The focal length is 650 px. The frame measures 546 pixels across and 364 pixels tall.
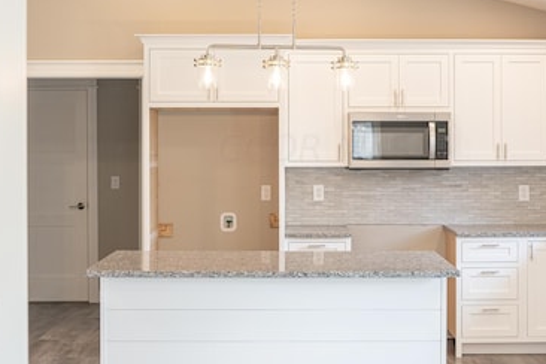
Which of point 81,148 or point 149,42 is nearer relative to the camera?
point 149,42

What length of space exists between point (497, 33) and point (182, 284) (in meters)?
3.39

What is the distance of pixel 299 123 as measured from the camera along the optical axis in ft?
16.3

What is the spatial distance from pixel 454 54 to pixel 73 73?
3.05 metres

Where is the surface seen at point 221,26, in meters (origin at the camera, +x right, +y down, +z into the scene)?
(-0.42, -1.28, 5.28)

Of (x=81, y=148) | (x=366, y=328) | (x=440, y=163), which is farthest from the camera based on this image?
(x=81, y=148)

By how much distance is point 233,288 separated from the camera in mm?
3414

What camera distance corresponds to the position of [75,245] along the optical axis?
6.49m

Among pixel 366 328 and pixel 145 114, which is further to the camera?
pixel 145 114

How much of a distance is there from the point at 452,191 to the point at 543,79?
114cm

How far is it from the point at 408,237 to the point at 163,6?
2.77 m

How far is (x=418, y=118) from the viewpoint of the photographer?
4.81 metres

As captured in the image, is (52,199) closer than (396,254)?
No

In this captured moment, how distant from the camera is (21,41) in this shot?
1.67m

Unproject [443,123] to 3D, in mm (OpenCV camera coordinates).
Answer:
(1293, -446, 4802)

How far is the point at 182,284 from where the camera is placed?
3417mm

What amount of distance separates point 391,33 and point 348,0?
45cm

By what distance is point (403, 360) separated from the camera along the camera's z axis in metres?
3.39

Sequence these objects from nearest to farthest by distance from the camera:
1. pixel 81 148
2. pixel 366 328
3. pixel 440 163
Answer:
pixel 366 328
pixel 440 163
pixel 81 148

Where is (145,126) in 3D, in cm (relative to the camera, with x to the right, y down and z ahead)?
(-98, -43, 502)

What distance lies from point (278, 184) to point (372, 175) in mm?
799

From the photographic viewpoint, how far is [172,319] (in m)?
3.44

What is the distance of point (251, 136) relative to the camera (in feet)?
18.3
